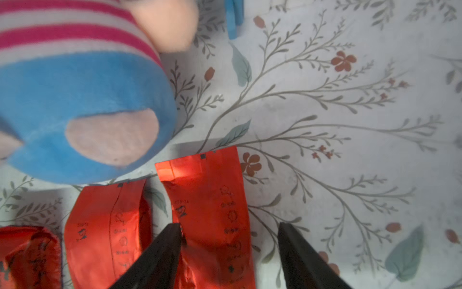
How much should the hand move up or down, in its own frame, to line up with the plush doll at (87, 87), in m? up 0.078 m
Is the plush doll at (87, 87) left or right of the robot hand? left
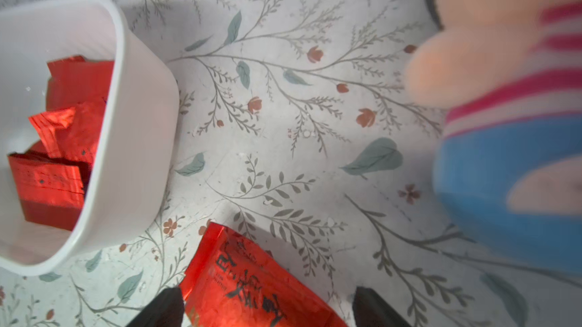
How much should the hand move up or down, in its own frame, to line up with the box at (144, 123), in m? up 0.050 m
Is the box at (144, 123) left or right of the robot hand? left
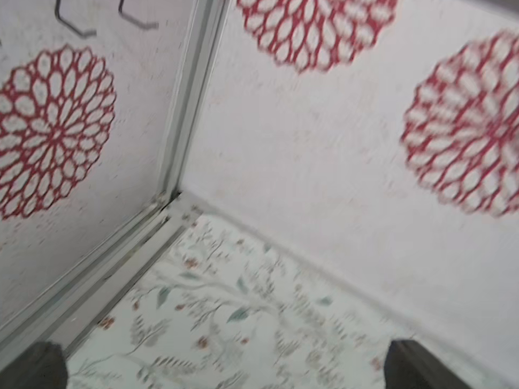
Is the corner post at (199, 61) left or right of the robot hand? left
